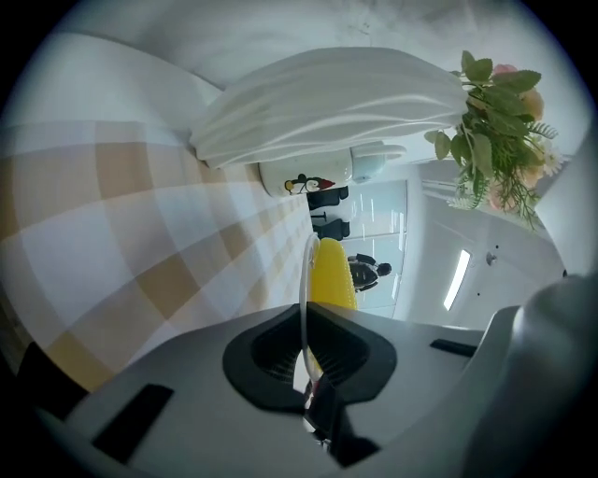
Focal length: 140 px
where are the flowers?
the flowers are in the white vase.

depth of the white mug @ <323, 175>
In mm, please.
177 mm.

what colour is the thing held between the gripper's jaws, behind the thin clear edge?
bright yellow

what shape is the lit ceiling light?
a long thin rectangle

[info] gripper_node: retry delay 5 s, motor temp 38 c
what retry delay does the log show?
5 s

